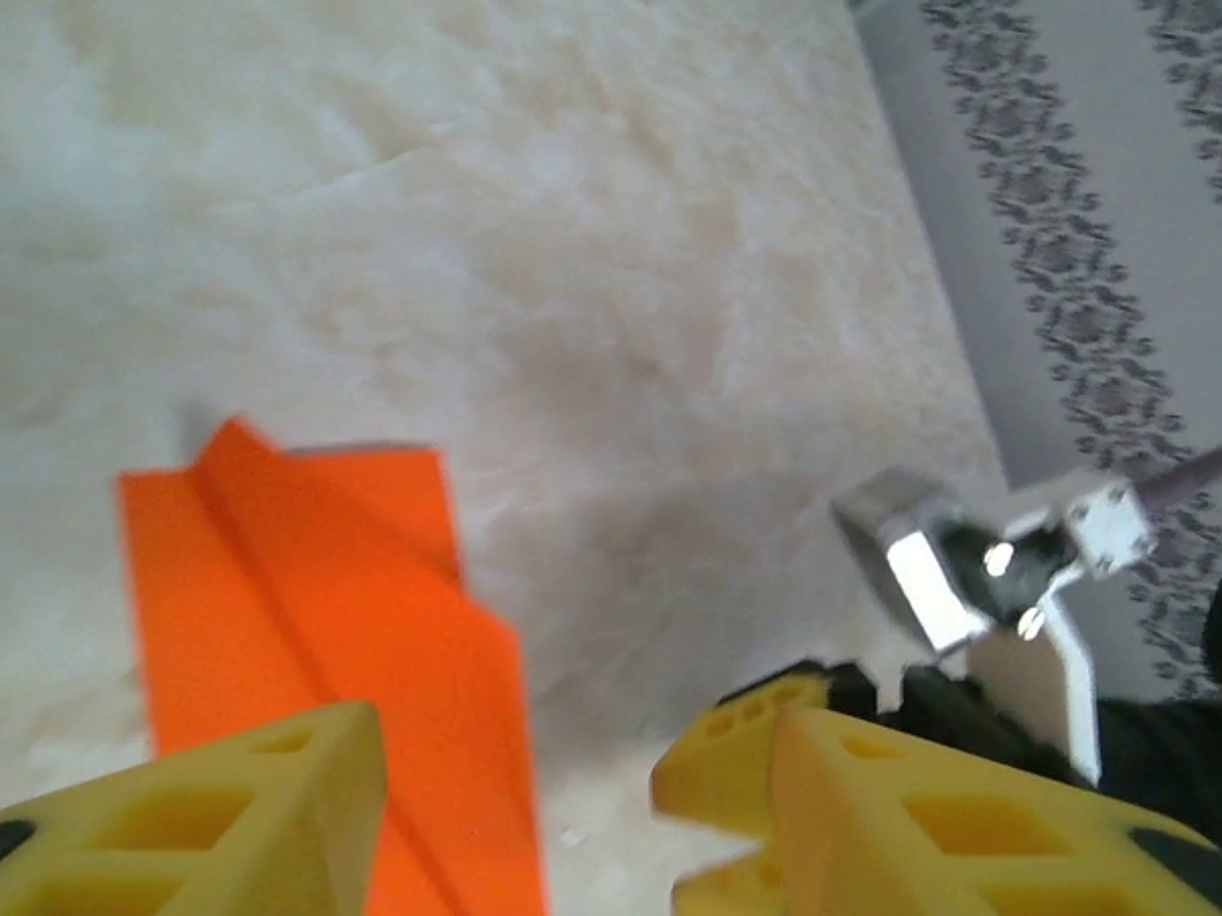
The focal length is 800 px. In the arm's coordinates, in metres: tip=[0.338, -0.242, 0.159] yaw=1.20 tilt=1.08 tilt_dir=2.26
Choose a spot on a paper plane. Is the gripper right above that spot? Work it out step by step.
Paper plane: pixel (321, 611)
Going straight down, the gripper lands at: (176, 774)
Gap right in the image ≈ 0.026 m
Gap up in the image ≈ 0.042 m
Image right, in the arm's axes = (cos(yaw), sin(yaw)) = (cos(1.20), sin(1.20)) = (0.362, 0.932)
Image up, in the arm's axes = (-sin(yaw), cos(yaw)) = (-0.932, 0.362)
Move = gap right × image right + gap up × image up = 0.026 × (0.362, 0.932) + 0.042 × (-0.932, 0.362) = (-0.030, 0.039) m
New position = tip + move = (0.338, -0.242) + (-0.030, 0.039) = (0.308, -0.203) m
Distance to move = √((-0.030)² + 0.039²) = 0.049 m
Lined up (within 0.02 m)? 0.049 ≥ 0.02, so no
